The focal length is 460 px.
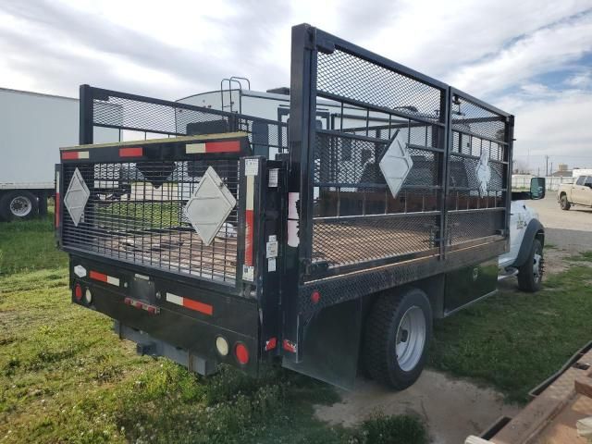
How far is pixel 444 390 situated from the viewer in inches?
141

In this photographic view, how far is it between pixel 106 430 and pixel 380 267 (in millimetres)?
2020

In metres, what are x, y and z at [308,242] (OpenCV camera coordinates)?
(0.07, 0.11, 2.44)

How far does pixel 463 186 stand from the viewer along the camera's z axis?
13.2ft

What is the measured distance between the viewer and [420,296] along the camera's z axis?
3586 millimetres

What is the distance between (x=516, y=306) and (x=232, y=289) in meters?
4.71

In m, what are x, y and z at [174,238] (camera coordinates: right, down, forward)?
(-0.87, 0.12, 3.31)

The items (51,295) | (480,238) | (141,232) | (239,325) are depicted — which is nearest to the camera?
(239,325)

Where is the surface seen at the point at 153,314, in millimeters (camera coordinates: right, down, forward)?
(-938, 604, 3023)

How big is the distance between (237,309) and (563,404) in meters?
1.72

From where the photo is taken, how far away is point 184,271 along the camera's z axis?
274cm

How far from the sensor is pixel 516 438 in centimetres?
201

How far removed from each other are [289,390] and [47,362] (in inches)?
82.5

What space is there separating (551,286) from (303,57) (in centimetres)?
631

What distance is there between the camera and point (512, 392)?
3.52 m

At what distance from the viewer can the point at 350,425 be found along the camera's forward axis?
3.05 m

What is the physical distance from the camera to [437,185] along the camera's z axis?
11.7 feet

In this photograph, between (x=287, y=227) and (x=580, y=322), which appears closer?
(x=287, y=227)

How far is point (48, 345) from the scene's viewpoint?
4.23 m

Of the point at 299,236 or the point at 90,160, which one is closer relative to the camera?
the point at 299,236

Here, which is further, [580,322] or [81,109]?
[580,322]

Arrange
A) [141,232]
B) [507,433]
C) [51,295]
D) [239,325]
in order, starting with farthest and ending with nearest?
[51,295] > [141,232] > [239,325] > [507,433]

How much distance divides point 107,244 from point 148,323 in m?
0.65
